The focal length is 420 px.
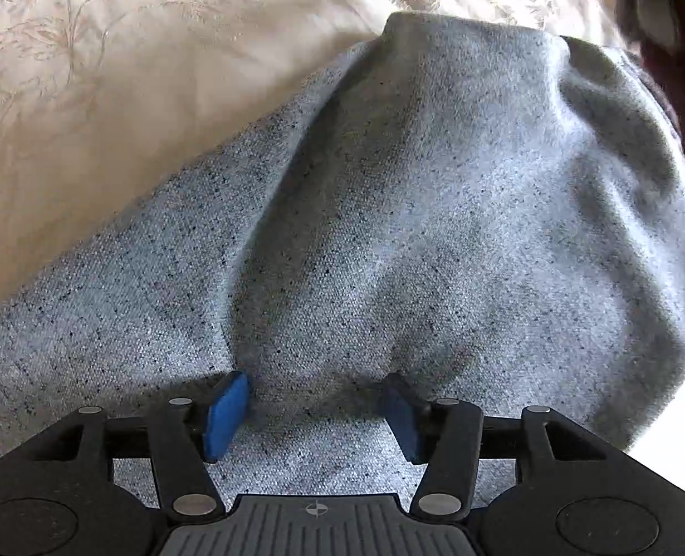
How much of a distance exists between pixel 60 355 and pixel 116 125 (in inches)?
3.71

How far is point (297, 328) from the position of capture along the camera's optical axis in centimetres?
13.7

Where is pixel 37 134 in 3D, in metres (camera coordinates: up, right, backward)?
(0.064, -0.131, -0.137)

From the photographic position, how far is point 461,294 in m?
0.15

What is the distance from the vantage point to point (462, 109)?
0.480 ft

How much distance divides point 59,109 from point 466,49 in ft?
0.58

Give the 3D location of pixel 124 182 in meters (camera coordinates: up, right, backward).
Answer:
(0.037, -0.084, -0.143)

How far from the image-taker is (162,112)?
152 millimetres

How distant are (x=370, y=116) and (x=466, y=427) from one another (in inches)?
4.48

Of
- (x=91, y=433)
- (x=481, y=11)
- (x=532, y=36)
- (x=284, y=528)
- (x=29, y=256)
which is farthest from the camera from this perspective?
(x=481, y=11)

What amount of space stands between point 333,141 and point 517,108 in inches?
3.12

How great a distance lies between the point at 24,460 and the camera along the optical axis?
0.189 ft

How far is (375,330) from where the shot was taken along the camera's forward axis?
0.464 ft

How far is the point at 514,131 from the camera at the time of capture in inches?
6.08

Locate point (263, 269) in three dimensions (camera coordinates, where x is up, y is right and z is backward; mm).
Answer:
(3, -27, -140)

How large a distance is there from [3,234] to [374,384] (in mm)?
155

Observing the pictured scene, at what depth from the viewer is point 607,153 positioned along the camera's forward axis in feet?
0.60

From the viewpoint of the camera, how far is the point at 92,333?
0.399 feet

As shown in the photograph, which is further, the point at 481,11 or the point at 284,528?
the point at 481,11

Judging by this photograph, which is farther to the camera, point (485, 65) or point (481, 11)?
point (481, 11)

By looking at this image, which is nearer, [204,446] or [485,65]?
[204,446]

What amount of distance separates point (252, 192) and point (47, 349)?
0.09m

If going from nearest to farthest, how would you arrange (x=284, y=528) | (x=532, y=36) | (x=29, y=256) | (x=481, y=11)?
(x=284, y=528)
(x=29, y=256)
(x=532, y=36)
(x=481, y=11)
